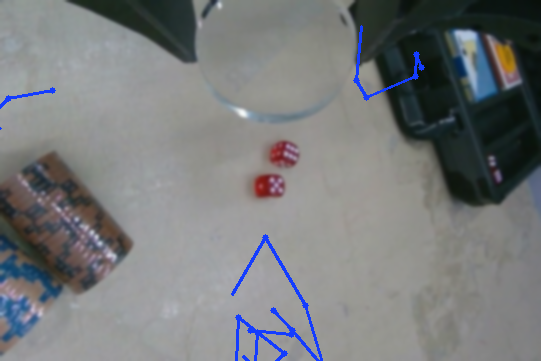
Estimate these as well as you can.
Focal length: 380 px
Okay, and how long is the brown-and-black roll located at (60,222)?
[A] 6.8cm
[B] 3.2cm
A
